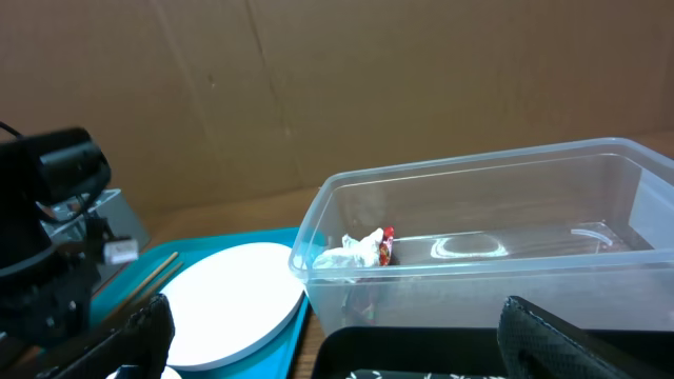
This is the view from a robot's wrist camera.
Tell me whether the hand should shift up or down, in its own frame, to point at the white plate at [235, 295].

Down.

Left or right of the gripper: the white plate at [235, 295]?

Left.

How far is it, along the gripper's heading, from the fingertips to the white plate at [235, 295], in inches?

9.6 in.

